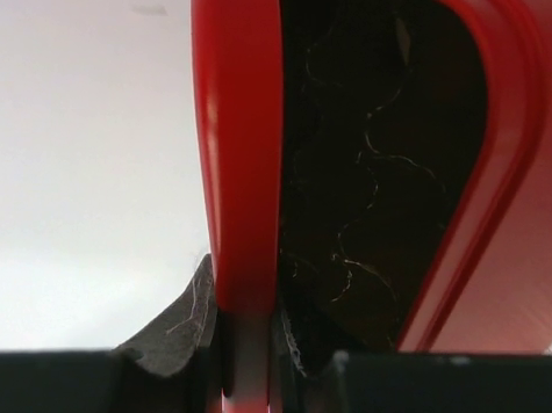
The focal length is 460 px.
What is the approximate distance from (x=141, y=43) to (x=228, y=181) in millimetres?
244

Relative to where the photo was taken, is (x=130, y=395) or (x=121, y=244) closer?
(x=130, y=395)

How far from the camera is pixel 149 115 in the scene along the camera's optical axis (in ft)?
1.100

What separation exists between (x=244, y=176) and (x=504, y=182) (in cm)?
5.5

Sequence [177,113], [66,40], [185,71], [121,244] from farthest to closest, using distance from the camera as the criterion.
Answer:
[121,244]
[177,113]
[185,71]
[66,40]

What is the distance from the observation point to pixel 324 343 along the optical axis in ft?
0.264

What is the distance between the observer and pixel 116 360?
0.110 feet

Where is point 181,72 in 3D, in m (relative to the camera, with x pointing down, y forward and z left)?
(-0.095, 0.317, 0.067)

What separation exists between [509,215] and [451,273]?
0.019 meters

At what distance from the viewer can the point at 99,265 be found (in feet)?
1.510

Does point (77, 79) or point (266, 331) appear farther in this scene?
point (77, 79)

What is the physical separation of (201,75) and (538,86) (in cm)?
6.2

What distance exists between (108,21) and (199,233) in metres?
0.249

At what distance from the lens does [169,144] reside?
365mm

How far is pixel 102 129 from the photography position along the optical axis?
332 millimetres

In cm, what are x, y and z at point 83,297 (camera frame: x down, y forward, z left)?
(10.2, 49.7, 21.6)

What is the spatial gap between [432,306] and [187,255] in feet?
1.338

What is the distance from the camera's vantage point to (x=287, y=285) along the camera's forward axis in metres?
0.114

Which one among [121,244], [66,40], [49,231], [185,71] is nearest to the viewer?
[66,40]

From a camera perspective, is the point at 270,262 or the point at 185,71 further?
the point at 185,71

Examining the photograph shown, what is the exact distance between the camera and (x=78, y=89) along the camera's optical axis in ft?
0.983

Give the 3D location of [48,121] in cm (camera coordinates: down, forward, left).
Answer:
(-6.0, 31.0, 16.0)

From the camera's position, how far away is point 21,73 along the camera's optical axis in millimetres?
277
